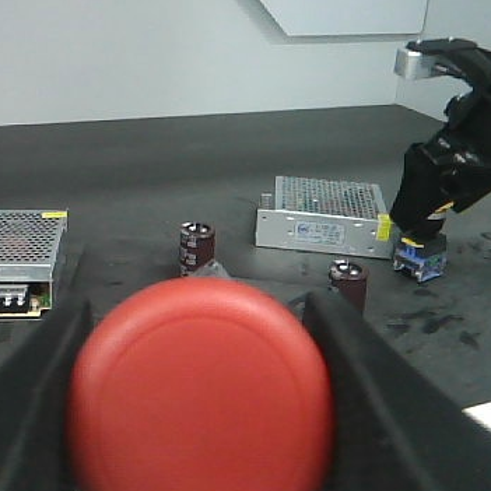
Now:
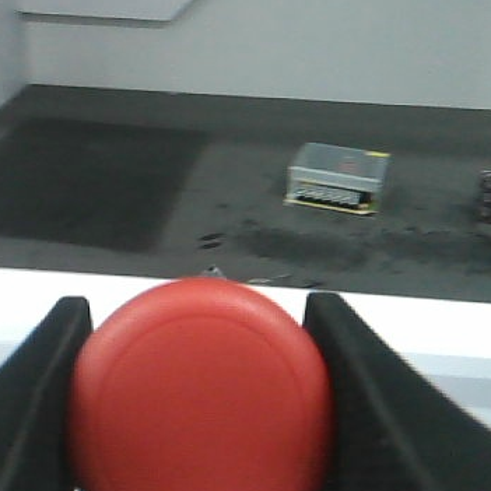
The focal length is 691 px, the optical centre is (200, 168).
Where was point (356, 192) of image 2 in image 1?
[21, 285]
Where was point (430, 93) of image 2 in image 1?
[123, 103]
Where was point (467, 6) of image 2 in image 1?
[149, 2]
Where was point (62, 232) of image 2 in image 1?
out of view
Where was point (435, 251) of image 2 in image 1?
hidden
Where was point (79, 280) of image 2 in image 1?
out of view
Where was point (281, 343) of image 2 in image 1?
moved
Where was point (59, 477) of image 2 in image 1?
on the gripper
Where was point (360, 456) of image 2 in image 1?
on the gripper
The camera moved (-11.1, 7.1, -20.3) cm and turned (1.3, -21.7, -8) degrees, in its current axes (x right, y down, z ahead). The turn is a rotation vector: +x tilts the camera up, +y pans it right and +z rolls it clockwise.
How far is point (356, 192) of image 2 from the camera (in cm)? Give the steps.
In image 1: (21, 285)
Lens distortion: small
Corrected for the turn = (21, 285) rotated by (-1.3, 21.7, 8) degrees = (271, 290)
Disparity in y = 290 - 192 = 98 px
Pixels from centre = 290 - 168 = 122 px
Depth = (focal length × move down - pixels from centre × move ahead) / disparity = (691 × 7.1 - 122 × (-20.3)) / 98 = (4906.1 - (-2476.6)) / 98 = 7382.7 / 98 = 75.3 cm
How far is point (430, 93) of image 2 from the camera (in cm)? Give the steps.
In image 1: (123, 103)
Lens distortion: small
Corrected for the turn = (123, 103) rotated by (-1.3, 21.7, 8) degrees = (398, 126)
Disparity in y = 126 - 93 = 33 px
Pixels from centre = 126 - 168 = -42 px
Depth = (focal length × move down - pixels from centre × move ahead) / disparity = (691 × 7.1 - (-42) × (-20.3)) / 33 = (4906.1 - 852.6) / 33 = 4053.5 / 33 = 122.8 cm
